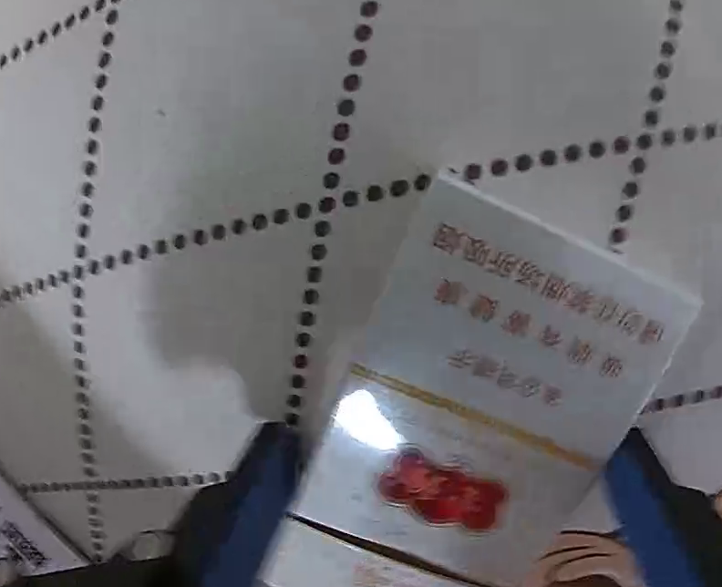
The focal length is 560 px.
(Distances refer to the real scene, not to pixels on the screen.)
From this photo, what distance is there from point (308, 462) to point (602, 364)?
0.066 meters

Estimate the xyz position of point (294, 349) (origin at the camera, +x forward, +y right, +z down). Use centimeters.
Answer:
(11.6, -1.4, 1.2)

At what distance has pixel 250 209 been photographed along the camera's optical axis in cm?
11.0

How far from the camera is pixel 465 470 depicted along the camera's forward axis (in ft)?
0.360

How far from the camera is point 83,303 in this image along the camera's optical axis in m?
0.122

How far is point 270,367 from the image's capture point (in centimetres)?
11.8

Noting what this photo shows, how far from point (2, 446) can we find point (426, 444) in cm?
12.6

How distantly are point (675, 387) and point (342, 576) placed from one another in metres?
0.088

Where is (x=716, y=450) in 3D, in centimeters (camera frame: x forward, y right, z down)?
(10.7, 8.1, 3.7)

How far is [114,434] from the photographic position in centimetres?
13.0

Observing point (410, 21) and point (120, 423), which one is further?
point (120, 423)

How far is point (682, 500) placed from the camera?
0.080m

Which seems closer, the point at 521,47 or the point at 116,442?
the point at 521,47

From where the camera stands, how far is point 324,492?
116 mm

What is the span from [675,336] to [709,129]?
4.2 centimetres

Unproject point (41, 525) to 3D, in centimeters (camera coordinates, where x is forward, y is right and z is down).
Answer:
(13.5, -9.6, 6.6)

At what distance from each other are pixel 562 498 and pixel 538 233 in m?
0.057

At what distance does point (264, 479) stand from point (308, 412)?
0.071 ft

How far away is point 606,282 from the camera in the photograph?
96 millimetres

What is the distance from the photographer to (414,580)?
119 mm
